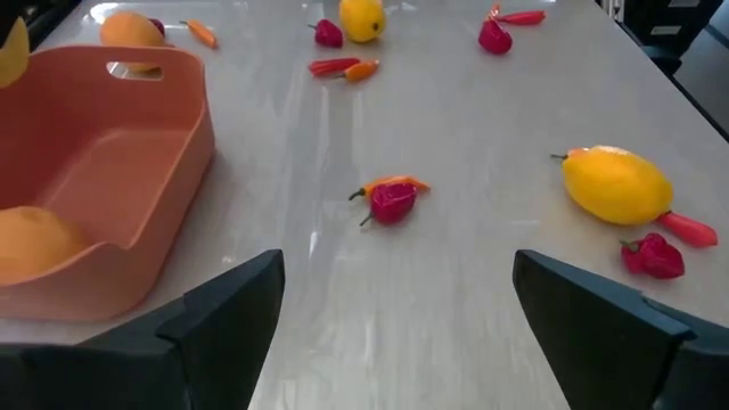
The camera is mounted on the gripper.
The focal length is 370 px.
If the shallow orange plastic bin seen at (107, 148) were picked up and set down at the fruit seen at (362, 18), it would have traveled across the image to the right.
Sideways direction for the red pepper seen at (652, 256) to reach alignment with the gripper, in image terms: left.
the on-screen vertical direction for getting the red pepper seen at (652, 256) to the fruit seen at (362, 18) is up
